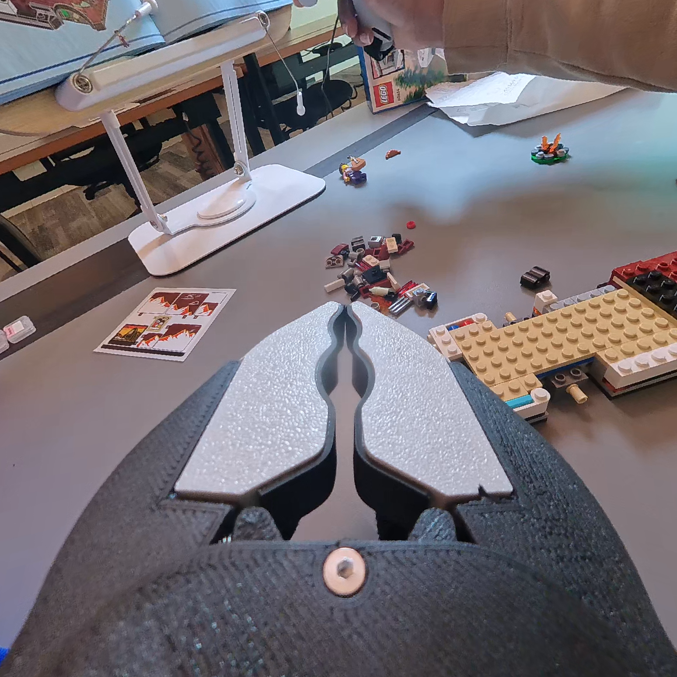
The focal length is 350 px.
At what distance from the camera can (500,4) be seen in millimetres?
277

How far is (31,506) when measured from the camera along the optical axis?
8.28 inches

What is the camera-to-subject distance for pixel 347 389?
0.213 m

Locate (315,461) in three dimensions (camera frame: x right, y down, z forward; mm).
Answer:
(-4, 24, 70)

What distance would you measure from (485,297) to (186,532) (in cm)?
22.5

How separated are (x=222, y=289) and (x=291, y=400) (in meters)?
0.262

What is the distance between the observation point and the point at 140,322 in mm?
317

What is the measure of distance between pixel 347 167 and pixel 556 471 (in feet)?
1.383

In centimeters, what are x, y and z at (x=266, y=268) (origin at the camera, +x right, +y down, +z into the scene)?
(-6.7, -6.5, 32.9)

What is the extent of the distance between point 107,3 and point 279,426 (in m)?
0.355

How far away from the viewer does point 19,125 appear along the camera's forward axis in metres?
0.250

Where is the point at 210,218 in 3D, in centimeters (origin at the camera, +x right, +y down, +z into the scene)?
(-15.0, -14.1, 41.5)

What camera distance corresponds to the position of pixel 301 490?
0.070 m

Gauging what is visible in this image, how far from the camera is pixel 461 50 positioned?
30.7 cm

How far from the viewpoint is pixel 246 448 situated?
7.3cm

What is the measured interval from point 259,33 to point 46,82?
200mm

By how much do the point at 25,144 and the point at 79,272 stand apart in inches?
52.32

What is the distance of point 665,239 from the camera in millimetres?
231
